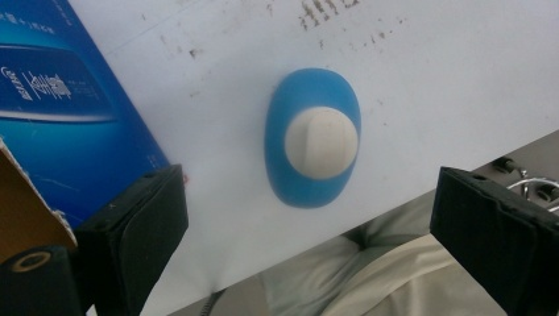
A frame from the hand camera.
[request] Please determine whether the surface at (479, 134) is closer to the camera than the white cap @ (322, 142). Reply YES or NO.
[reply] NO
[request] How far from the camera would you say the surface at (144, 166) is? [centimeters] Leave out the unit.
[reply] 26.7
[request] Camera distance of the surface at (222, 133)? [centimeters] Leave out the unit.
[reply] 31.4
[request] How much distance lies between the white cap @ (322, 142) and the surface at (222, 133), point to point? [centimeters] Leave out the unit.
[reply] 21.0
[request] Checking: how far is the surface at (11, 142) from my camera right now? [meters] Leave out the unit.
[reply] 0.154
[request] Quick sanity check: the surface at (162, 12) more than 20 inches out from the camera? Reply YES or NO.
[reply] NO
